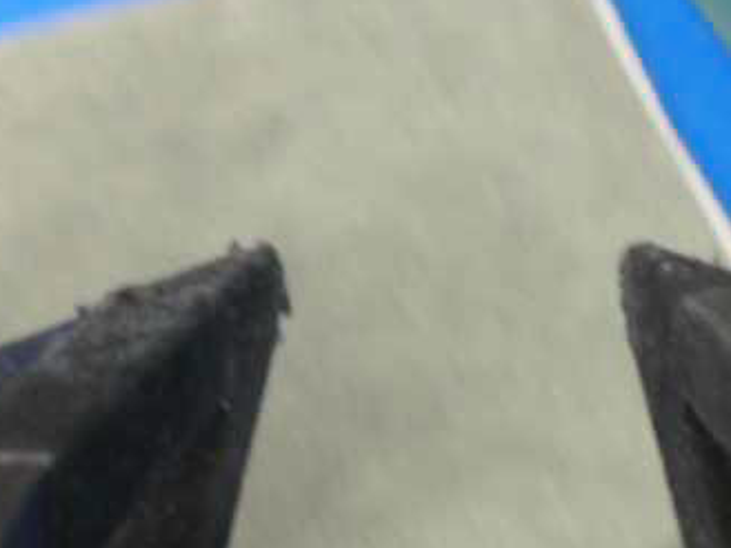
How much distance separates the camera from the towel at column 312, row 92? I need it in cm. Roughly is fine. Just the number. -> 43
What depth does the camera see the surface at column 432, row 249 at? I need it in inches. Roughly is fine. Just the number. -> 16
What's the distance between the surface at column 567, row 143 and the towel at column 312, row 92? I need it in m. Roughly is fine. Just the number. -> 0.08
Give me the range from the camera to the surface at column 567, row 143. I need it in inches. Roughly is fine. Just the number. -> 17
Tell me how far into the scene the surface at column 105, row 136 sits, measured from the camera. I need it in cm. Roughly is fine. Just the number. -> 42
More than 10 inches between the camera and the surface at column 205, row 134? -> yes
